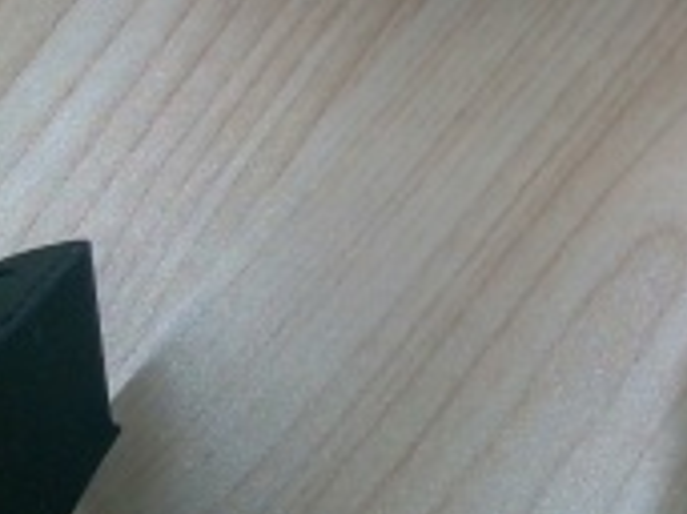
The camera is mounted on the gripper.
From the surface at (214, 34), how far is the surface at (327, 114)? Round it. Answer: Straight line: 0.02 meters.
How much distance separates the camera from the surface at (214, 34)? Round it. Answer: Somewhere near 0.13 meters.
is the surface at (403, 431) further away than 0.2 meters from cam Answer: Nope
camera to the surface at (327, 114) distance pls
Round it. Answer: The surface at (327, 114) sits about 0.12 meters away.
